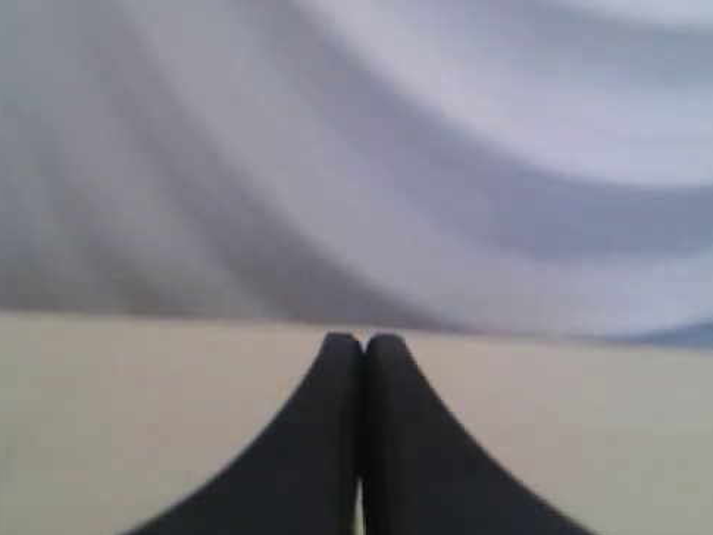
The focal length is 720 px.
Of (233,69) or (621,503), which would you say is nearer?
(621,503)

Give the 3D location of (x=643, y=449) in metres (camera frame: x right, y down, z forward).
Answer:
(0.229, 0.144, 0.602)

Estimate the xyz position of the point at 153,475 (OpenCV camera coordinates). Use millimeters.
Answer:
(-144, 147, 530)

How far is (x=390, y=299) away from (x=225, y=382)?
38.3cm

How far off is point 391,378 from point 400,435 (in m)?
0.015

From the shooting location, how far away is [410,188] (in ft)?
3.015

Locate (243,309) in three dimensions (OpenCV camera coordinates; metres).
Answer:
(-0.155, 0.057, 1.000)

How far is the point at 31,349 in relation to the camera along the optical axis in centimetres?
68.6

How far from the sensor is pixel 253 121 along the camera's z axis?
2.842 feet

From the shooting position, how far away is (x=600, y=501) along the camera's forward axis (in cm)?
53.5

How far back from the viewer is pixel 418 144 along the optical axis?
0.892 metres

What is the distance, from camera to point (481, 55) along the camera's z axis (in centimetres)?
84.5

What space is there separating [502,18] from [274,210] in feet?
1.191

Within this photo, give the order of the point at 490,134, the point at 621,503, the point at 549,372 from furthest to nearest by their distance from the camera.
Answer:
the point at 490,134
the point at 549,372
the point at 621,503

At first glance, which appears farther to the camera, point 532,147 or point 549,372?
point 532,147

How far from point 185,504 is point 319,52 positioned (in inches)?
31.72

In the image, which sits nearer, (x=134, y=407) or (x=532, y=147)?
(x=134, y=407)

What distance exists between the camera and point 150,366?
669 mm

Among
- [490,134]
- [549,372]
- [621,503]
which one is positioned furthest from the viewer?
[490,134]

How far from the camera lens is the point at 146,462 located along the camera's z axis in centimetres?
54.3

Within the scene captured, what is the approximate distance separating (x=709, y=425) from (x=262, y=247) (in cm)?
54.9

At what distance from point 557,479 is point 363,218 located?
1.505 ft

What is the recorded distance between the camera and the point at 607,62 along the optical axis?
2.848 ft
